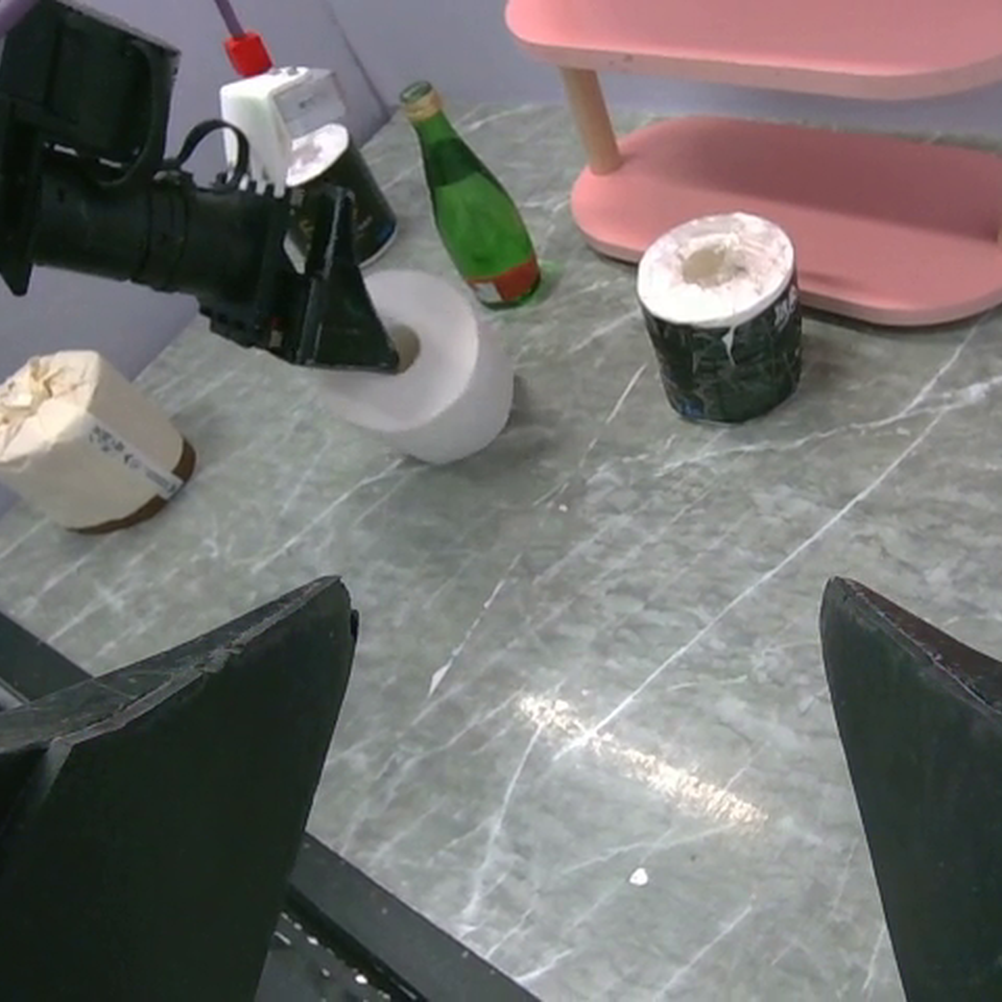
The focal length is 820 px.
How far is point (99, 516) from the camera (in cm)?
66.6
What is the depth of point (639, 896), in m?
0.416
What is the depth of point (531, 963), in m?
0.412
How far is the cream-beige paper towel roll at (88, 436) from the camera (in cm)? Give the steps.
Real size ≈ 12.0 cm
Edges: (33, 503), (132, 385)
Size in the image = sqrt((132 - 33)^2 + (503 - 385)^2) = 154 px
Distance = focal length * real size / size in the image = 820 * 12.0 / 154 = 63.9 cm
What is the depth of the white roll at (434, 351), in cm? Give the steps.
Real size ≈ 11.3 cm
Edges: (390, 444), (462, 295)
Size in the image = sqrt((462 - 390)^2 + (444 - 295)^2) = 165 px
Distance = focal length * real size / size in the image = 820 * 11.3 / 165 = 56.2 cm
